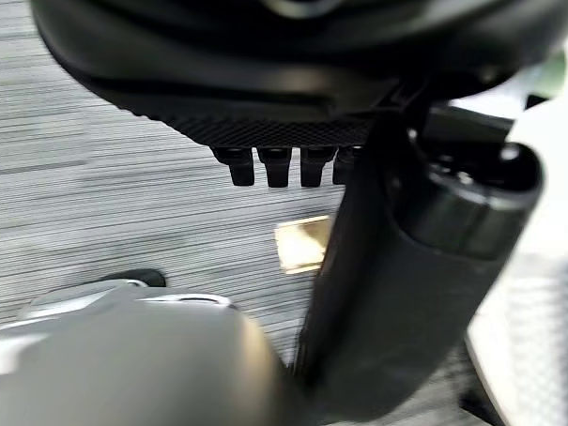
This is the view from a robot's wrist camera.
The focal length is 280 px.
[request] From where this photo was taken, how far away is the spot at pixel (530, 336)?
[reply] Approx. 31.1 cm
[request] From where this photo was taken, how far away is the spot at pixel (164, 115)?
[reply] Approx. 6.7 cm
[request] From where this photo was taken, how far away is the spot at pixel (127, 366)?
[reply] Approx. 8.9 cm
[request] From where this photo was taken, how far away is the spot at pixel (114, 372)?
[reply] Approx. 8.6 cm
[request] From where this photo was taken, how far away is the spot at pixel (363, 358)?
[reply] Approx. 6.0 cm
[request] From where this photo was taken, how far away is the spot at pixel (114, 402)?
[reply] Approx. 7.9 cm
